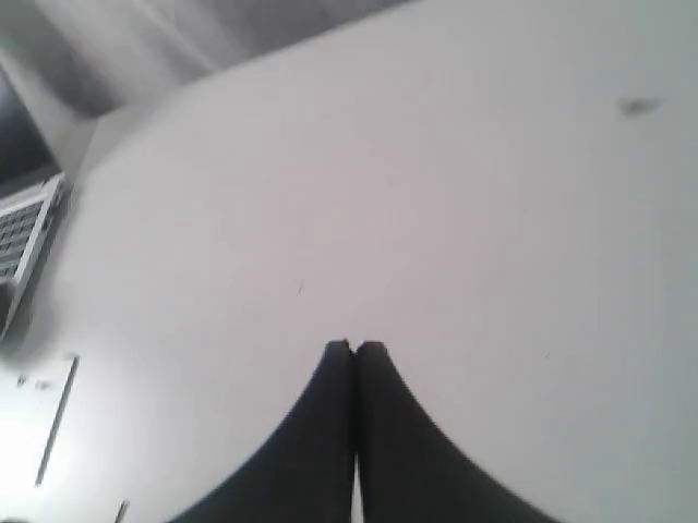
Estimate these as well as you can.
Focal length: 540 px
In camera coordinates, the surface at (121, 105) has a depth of 0.860 meters.
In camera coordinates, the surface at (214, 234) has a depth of 0.494 meters.
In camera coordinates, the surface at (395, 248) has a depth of 0.389 meters.
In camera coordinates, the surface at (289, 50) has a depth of 0.598 meters.
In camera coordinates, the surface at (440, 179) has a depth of 0.404 meters.
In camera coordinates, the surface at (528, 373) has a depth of 0.302 meters.
